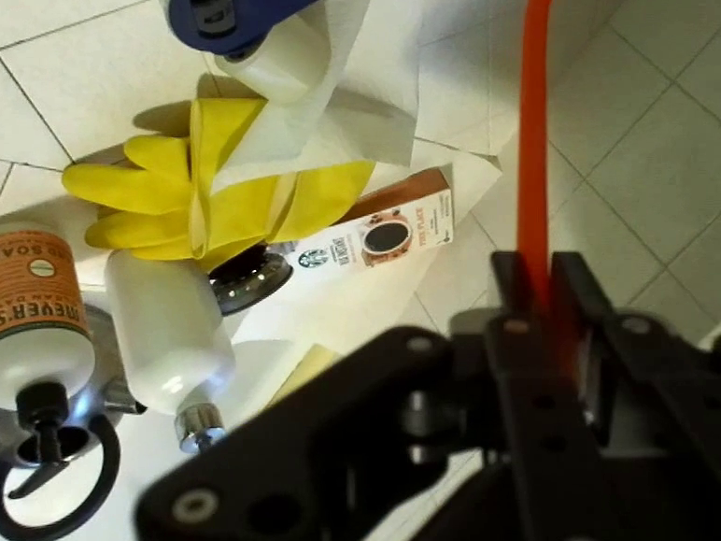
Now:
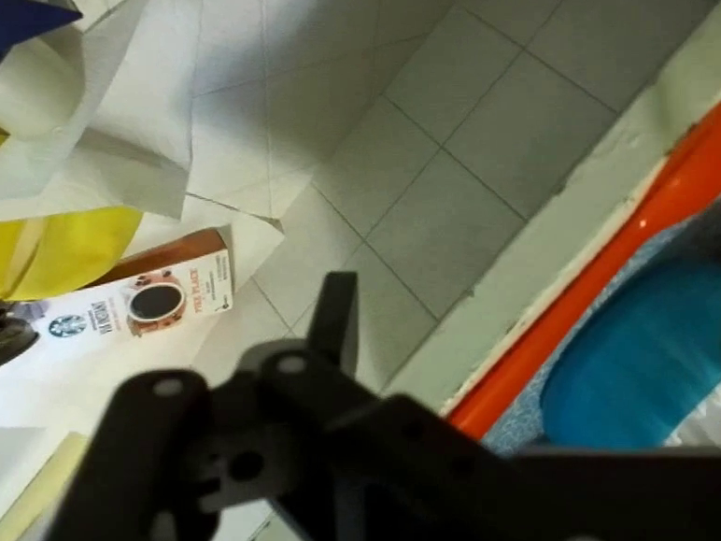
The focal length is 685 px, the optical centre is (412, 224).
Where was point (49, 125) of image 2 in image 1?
[301, 92]
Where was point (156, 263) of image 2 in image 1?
[386, 203]
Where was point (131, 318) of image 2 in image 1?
[365, 251]
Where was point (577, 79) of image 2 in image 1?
out of view
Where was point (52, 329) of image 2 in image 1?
[301, 261]
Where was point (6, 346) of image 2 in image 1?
[269, 279]
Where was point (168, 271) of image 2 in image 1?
[397, 210]
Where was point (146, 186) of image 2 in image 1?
[381, 138]
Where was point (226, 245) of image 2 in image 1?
[448, 184]
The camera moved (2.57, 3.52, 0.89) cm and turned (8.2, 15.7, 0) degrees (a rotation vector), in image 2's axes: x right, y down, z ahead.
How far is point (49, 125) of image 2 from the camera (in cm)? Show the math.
In image 1: (301, 92)
Lens distortion: small
With the camera's turn undone = (301, 92) rotated by (-8.2, -15.7, 0) degrees = (98, 185)
Disparity in y = 185 − 125 = 60 px
Pixels from centre = 185 − 224 = -39 px
Depth = (focal length × move down − pixels from centre × move ahead) / disparity = (685 × 3.52 − (-39) × 0.89) / 60 = (2411.2 − (-34.71)) / 60 = 2445.91 / 60 = 40.8 cm
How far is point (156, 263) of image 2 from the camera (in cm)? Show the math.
In image 1: (386, 203)
Lens distortion: small
With the camera's turn undone = (386, 203) rotated by (-8.2, -15.7, 0) degrees = (190, 303)
Disparity in y = 303 − 263 = 40 px
Pixels from centre = 303 − 224 = 79 px
Depth = (focal length × move down − pixels from centre × move ahead) / disparity = (685 × 3.52 − 79 × 0.89) / 40 = (2411.2 − 70.31) / 40 = 2340.89 / 40 = 58.5 cm
